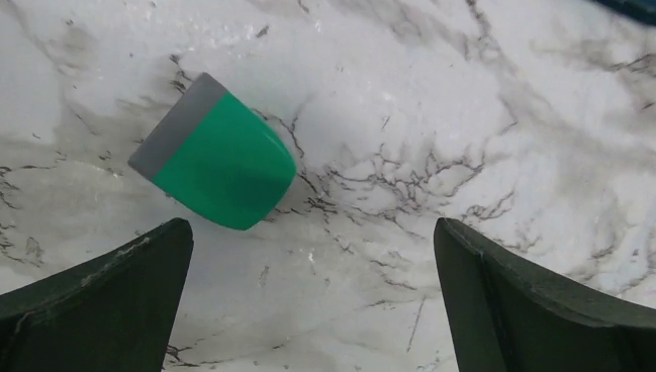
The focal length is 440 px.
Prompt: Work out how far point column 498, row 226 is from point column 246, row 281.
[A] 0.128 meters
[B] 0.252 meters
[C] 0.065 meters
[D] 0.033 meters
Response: A

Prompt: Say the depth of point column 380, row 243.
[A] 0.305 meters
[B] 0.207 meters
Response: B

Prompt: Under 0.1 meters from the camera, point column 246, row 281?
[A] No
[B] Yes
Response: A

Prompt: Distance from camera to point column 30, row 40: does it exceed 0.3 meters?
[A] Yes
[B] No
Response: B

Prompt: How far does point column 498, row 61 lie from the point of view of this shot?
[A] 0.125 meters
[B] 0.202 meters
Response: B

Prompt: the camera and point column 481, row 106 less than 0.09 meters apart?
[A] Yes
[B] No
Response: B

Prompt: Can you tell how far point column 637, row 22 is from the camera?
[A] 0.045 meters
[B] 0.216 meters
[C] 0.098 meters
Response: B

